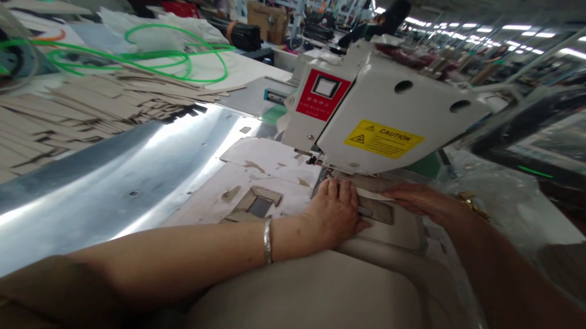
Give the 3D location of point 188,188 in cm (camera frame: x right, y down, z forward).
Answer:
(-16.5, 5.0, 27.6)

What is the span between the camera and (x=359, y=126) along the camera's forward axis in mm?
157

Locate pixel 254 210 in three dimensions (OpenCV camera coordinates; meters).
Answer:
(-0.061, 0.097, 0.273)

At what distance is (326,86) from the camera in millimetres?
136

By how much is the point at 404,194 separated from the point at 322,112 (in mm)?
253

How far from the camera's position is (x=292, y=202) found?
29.4cm

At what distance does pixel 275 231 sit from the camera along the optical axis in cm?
19.4

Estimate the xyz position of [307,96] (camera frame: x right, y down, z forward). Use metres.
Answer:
(0.014, -0.086, 0.153)

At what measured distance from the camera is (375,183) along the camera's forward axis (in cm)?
35.3

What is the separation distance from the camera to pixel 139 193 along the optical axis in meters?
0.256

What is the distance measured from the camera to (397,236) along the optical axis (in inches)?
11.28

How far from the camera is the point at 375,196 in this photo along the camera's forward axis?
0.323 metres

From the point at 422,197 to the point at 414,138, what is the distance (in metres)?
0.174

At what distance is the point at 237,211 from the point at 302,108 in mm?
217

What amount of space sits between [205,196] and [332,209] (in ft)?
0.639

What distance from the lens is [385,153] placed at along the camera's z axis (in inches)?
6.91

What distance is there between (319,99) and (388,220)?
303mm
